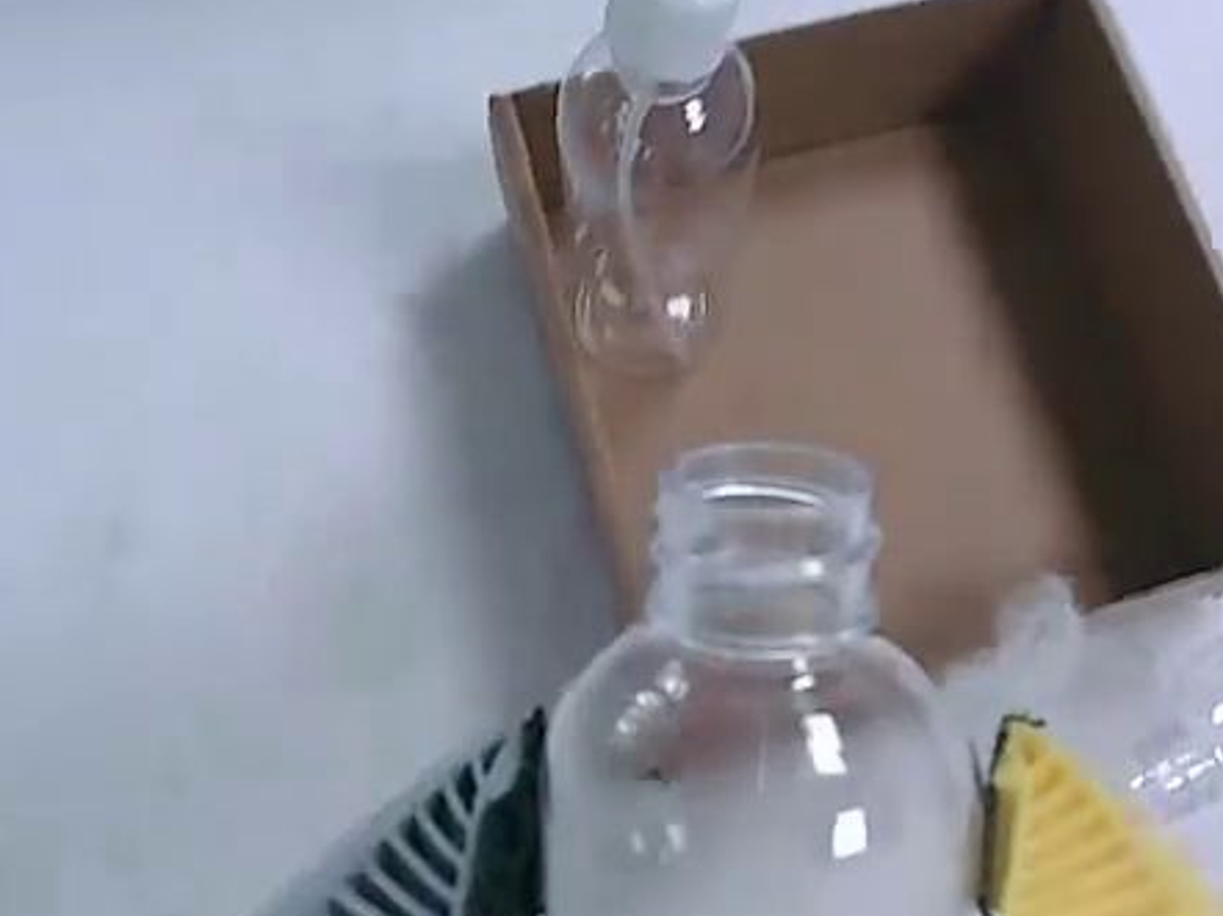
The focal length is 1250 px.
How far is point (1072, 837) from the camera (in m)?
0.111
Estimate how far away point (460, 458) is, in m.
0.323
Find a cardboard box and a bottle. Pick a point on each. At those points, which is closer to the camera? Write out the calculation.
Cardboard box: pixel (978, 297), depth ≈ 34.5 cm
Bottle: pixel (756, 801), depth ≈ 11.8 cm
Compare the depths: 11.8 < 34.5
Closer to the camera: bottle
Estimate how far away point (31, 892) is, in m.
0.285
